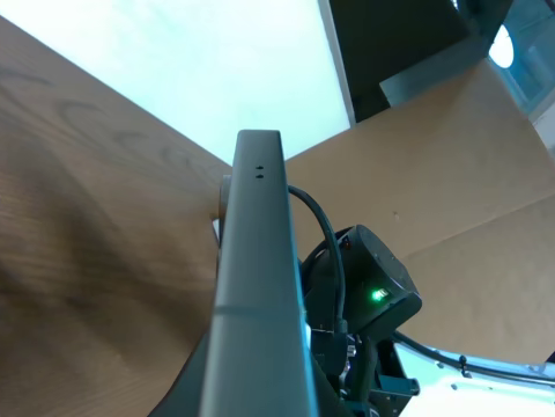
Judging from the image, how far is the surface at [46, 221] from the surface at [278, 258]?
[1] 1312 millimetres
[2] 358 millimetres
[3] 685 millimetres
2
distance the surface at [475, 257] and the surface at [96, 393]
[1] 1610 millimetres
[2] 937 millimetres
2
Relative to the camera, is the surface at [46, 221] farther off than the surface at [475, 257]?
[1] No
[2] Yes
1
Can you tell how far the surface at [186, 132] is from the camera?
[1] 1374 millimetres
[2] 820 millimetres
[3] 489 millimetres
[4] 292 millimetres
2
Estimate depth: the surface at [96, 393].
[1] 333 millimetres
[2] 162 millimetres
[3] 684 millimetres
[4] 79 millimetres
1
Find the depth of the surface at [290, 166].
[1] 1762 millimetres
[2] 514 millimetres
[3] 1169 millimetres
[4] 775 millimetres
3
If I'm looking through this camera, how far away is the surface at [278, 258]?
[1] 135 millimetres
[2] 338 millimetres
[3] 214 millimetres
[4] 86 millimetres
4
